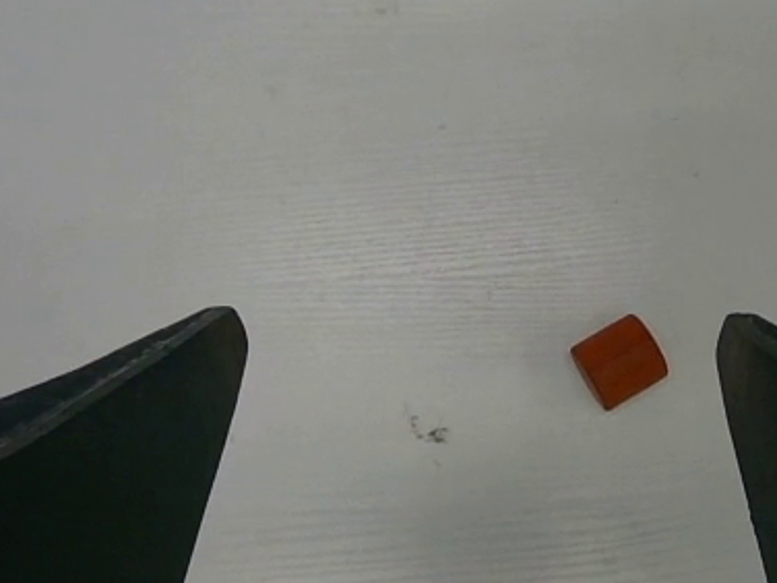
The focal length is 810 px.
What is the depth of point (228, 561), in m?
0.32
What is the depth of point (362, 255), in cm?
34.0
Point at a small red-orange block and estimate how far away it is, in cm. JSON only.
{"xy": [623, 362], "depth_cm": 31.7}
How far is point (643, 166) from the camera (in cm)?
34.8
